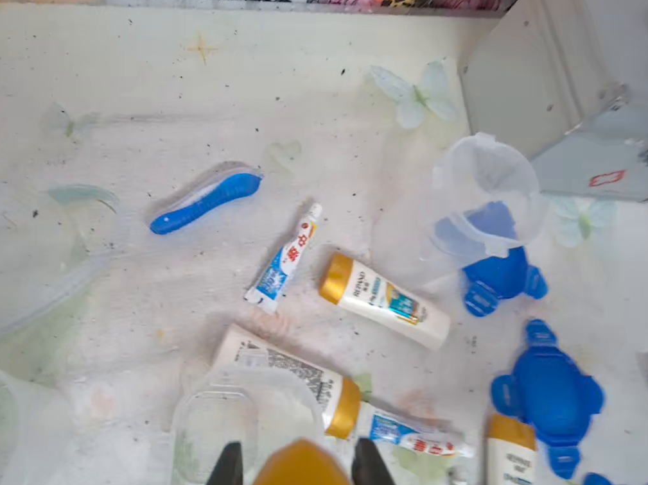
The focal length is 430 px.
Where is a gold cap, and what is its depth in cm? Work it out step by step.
Location: (339, 271)
Endpoints: (328, 301), (346, 256)
Span in the image = sqrt((346 - 328)**2 + (301 - 256)**2) = 48 px
Actual span ~ 4.0 cm
Depth = focal length * actual span / span in the image = 430 * 4.0 / 48 = 35.8 cm
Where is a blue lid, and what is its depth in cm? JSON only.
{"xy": [553, 397], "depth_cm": 40.7}
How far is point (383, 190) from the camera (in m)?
0.44
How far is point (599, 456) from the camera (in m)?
0.41
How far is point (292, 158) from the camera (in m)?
0.42
